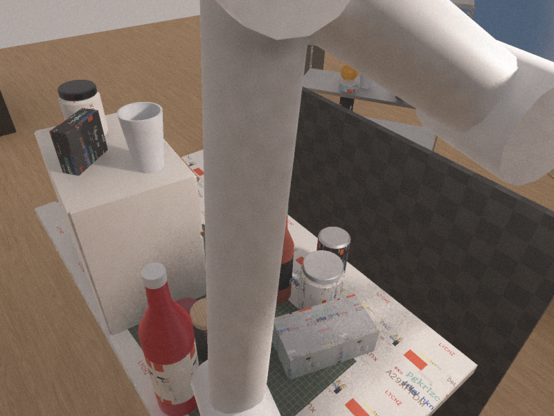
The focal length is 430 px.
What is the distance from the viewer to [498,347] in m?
1.093

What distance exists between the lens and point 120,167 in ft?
2.440

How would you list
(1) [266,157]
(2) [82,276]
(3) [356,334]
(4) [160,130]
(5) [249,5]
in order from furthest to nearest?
(2) [82,276]
(3) [356,334]
(4) [160,130]
(1) [266,157]
(5) [249,5]

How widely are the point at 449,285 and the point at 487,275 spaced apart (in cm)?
12.5

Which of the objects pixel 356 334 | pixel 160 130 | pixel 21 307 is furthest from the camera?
pixel 21 307

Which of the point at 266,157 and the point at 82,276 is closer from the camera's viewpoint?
the point at 266,157

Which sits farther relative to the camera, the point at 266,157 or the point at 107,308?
the point at 107,308

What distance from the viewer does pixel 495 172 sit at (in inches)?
13.94

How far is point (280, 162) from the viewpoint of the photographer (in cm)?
32.4

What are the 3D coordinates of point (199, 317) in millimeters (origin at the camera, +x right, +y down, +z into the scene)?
(-131, 184, 728)

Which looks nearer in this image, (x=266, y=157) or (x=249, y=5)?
(x=249, y=5)

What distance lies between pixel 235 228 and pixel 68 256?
782 mm

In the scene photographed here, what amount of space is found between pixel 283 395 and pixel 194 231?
1.064ft

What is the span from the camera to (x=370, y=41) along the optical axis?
0.917 feet

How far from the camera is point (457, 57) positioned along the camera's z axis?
299mm

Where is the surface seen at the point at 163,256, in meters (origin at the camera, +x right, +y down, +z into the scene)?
(-0.206, 0.088, 0.787)

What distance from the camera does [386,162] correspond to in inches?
45.61

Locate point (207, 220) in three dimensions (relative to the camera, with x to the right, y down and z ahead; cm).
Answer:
(-5.9, 1.0, 36.8)

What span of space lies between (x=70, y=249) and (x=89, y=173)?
0.358m

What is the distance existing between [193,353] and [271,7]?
1.760 feet

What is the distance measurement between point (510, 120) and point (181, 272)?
653 mm

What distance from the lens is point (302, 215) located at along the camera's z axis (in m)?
1.579

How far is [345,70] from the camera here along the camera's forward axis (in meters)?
2.054
